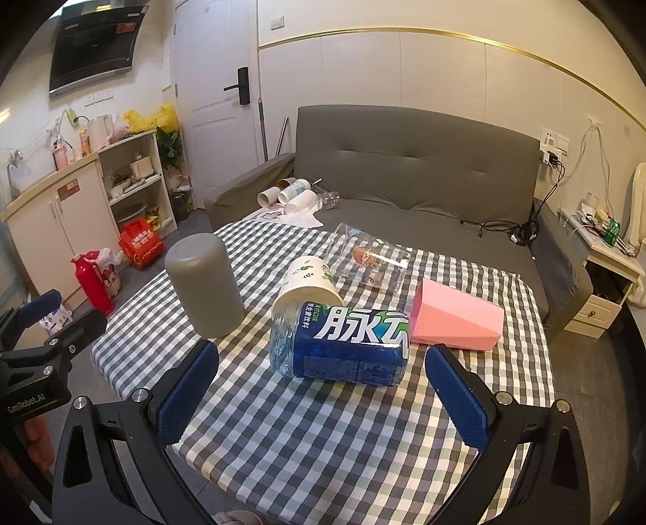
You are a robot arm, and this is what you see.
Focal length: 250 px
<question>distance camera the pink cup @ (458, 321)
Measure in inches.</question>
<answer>about 8.2 inches</answer>
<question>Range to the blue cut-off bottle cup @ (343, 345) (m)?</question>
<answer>about 0.180 metres</answer>
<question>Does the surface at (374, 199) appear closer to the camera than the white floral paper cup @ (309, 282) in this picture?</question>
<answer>no</answer>
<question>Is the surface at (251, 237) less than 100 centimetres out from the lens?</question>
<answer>yes</answer>
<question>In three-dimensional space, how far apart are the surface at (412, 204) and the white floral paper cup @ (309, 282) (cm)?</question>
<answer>about 95.0 centimetres</answer>
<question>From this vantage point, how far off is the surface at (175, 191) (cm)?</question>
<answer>about 177.7 centimetres</answer>
